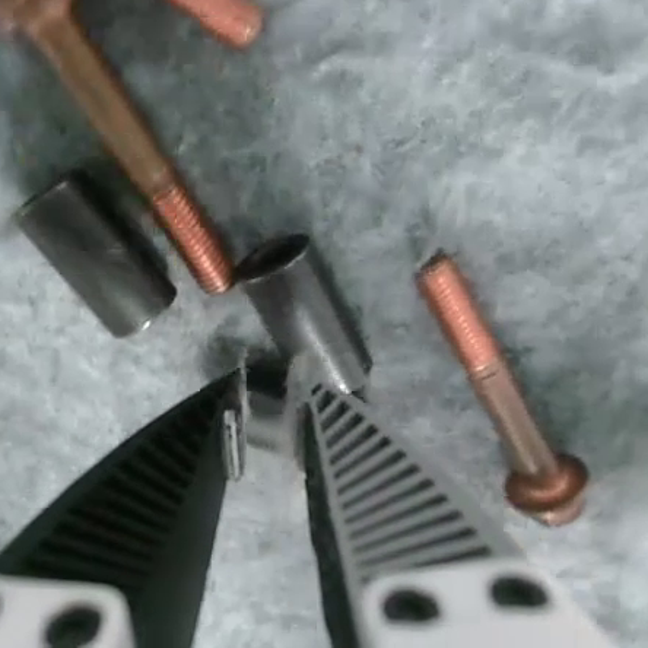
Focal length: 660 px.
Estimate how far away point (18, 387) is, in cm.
17.1
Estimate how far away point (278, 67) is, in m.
0.135
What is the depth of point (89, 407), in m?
0.173
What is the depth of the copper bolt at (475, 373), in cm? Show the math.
Physical span ≈ 7.2 cm
Opposite edges: (415, 279), (570, 520)
Span in the image = √((570 − 415)² + (520 − 279)²) = 287 px
Depth = focal length × physical span ÷ span in the image = 660 × 7.2 ÷ 287 = 16.6 cm
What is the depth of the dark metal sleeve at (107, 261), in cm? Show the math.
Physical span ≈ 3.5 cm
Opposite edges: (46, 191), (154, 315)
Span in the image = √((154 − 46)² + (315 − 191)²) = 164 px
Depth = focal length × physical span ÷ span in the image = 660 × 3.5 ÷ 164 = 14.1 cm
